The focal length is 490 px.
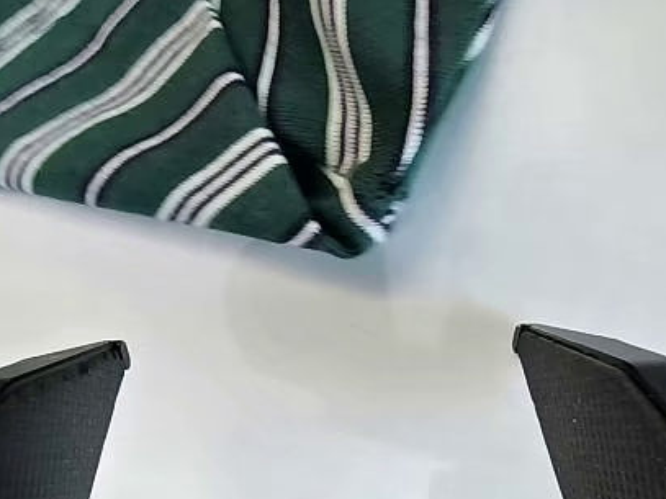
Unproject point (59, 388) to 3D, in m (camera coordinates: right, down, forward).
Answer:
(-0.043, 0.022, 0.072)

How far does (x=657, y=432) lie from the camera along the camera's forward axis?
63 mm

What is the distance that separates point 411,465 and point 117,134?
0.425 ft

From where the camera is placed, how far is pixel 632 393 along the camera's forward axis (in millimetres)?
67

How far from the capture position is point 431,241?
0.132 m

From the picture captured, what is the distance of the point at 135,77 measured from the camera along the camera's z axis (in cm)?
15.5

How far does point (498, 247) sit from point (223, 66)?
8.9 centimetres

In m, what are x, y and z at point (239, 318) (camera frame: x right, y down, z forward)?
(-0.028, 0.020, 0.144)

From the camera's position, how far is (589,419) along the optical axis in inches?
3.03

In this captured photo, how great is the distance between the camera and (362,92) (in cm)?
13.2

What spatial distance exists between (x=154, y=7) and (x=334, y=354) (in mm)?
116

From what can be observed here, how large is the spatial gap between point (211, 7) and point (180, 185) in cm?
5.1

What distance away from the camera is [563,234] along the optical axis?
0.409 ft

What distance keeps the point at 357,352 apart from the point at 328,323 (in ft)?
0.038

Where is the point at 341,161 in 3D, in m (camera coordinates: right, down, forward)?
(0.002, -0.022, 0.132)

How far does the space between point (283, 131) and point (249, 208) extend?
0.075 feet

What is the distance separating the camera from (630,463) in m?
0.066

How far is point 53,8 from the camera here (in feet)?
0.552
